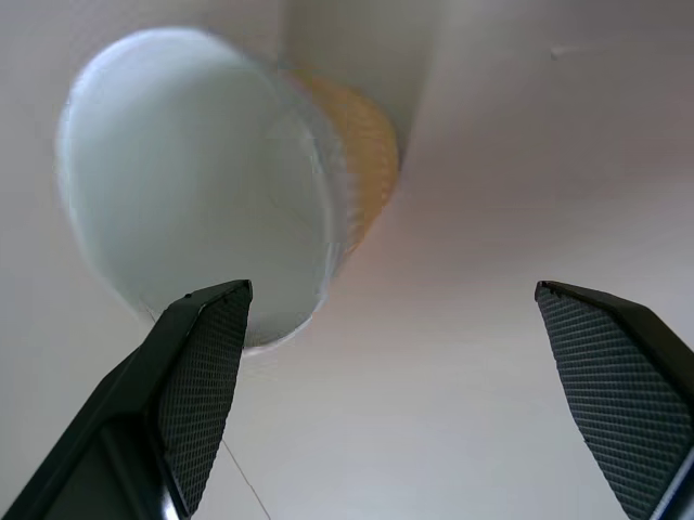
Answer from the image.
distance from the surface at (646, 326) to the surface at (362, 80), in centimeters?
12.6
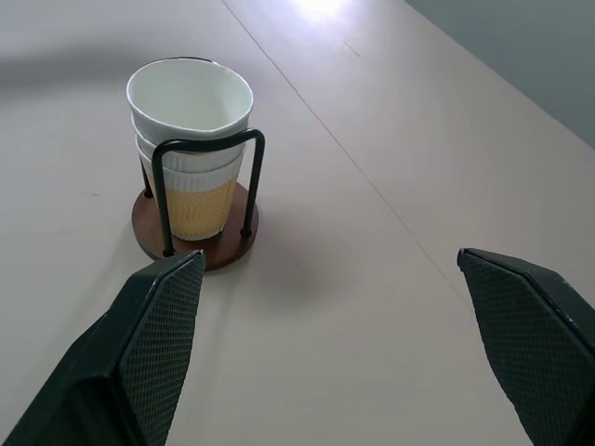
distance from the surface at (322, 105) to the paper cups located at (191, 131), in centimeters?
30.2
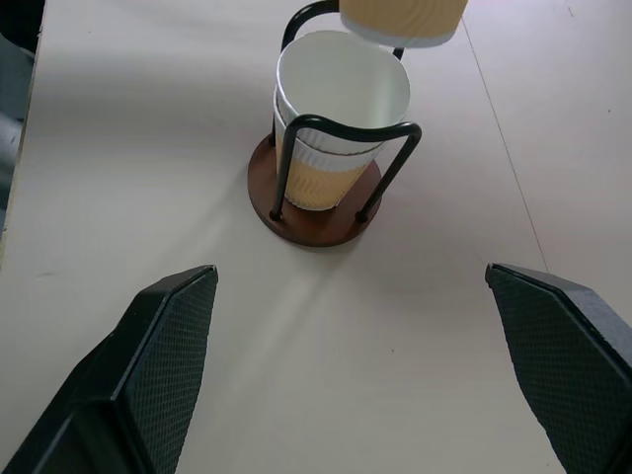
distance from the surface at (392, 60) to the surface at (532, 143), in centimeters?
22.9
